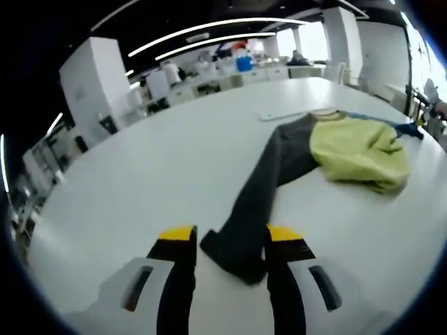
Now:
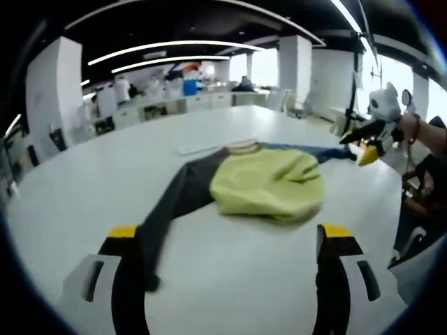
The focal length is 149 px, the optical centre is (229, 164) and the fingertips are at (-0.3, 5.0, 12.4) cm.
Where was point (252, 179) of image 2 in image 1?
[349, 144]
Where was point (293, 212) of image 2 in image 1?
[395, 179]
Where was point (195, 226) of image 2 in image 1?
[305, 194]
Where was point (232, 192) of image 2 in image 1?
[339, 155]
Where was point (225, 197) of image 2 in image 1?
[334, 161]
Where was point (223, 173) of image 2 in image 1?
[319, 138]
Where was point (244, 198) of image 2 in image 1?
[353, 162]
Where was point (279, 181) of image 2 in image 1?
[371, 149]
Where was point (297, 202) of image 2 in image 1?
[395, 171]
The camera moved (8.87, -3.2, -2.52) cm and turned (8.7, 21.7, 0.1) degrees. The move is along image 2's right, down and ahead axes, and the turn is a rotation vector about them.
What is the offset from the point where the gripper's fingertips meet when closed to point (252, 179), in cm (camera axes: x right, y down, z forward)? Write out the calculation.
Match in image 1: (349, 144)
Lens distortion: too large to triangulate
Depth by eye ≈ 33.2 cm
Right of the camera ≈ 5.3 cm
Down from the camera ≈ 3.3 cm
From the fingertips = (right, down, depth) - fingertips = (5.3, 3.3, 33.2) - (-0.3, 5.0, 12.4) = (5.6, -1.7, 20.8) cm
Would closing now pinch that exact spot? no
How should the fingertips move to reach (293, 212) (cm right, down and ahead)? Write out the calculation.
Match in image 1: (395, 179)
Lens distortion: too large to triangulate
Depth by eye ≈ 21.6 cm
Right of the camera ≈ 10.5 cm
Down from the camera ≈ 7.8 cm
From the fingertips = (right, down, depth) - fingertips = (10.5, 7.8, 21.6) - (-0.3, 5.0, 12.4) = (10.8, 2.8, 9.2) cm
Would closing now pinch that exact spot? no
